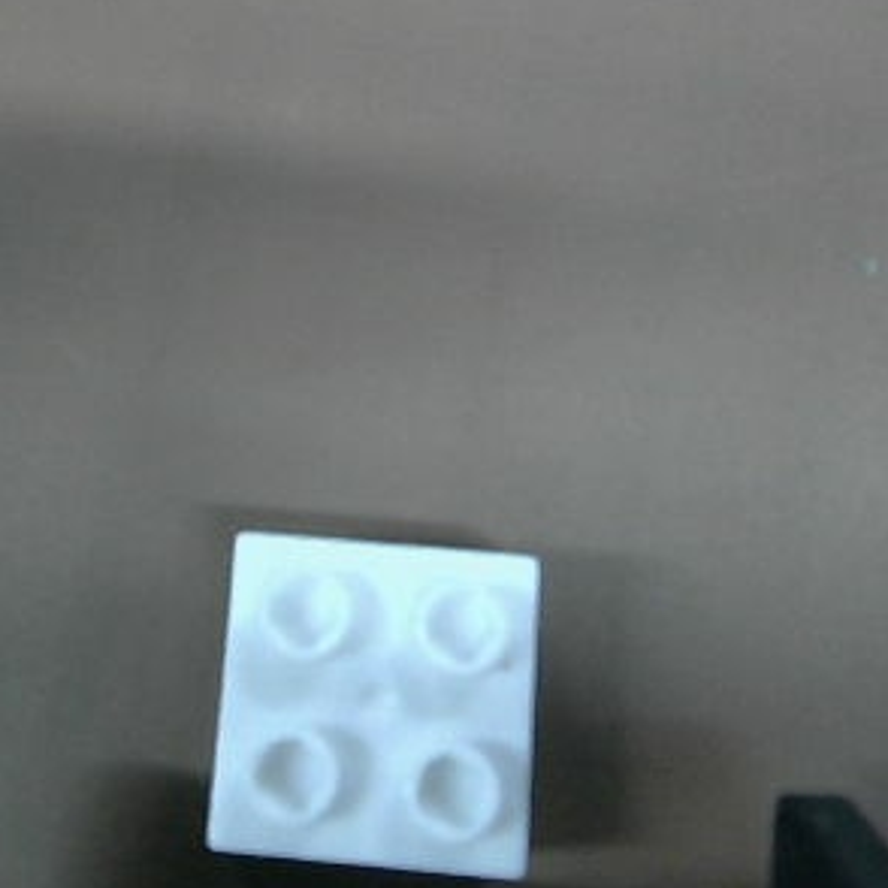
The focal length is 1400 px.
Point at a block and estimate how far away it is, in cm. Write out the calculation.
Location: (379, 659)
Endpoints: (366, 864), (392, 545)
Size in pixels = √((392 - 366)² + (864 - 545)²) = 320 px
Physical size ≈ 3.2 cm
Depth = focal length · physical size / size in pixels = 1400 · 3.2 / 320 = 14.0 cm
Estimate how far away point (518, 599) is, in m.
0.147
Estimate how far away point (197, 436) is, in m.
0.173
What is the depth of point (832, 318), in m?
0.174
